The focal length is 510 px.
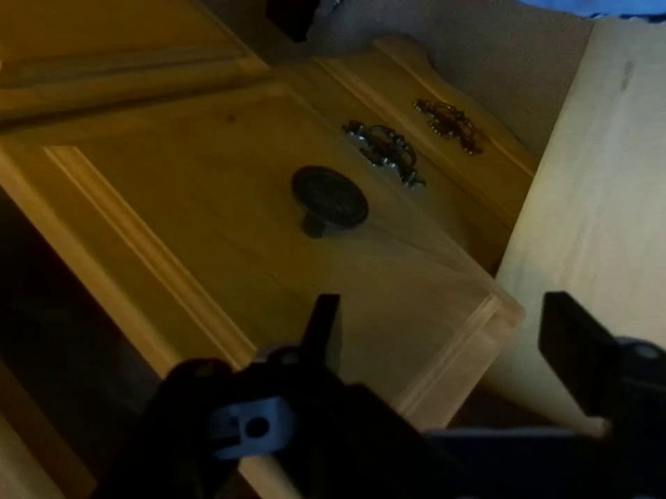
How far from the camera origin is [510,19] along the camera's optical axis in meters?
0.696

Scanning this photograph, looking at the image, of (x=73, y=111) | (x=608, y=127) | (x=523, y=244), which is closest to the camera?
(x=73, y=111)

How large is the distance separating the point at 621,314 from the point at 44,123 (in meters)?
0.379

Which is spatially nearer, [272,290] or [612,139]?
[272,290]

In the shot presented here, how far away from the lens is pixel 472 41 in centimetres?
73.2

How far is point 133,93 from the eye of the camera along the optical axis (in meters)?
0.225

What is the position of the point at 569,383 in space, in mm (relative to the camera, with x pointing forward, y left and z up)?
(144, -68, -39)

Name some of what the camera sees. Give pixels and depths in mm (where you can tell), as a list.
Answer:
- blue cloth [664,10]
- pulled-out wooden drawer [247,221]: 207 mm

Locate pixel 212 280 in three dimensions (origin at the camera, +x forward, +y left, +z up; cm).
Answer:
(18.3, 4.3, -1.1)

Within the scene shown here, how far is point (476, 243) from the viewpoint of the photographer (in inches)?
18.89

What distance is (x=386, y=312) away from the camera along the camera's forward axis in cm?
21.0

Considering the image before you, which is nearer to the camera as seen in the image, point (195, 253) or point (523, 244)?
point (195, 253)

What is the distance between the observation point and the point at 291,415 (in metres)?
0.116

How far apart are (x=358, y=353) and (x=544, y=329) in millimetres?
67

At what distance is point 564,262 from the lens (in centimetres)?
38.1

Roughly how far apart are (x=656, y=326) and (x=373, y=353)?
27.2cm

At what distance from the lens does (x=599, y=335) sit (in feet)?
0.427

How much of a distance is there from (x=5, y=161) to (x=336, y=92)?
1.430 feet
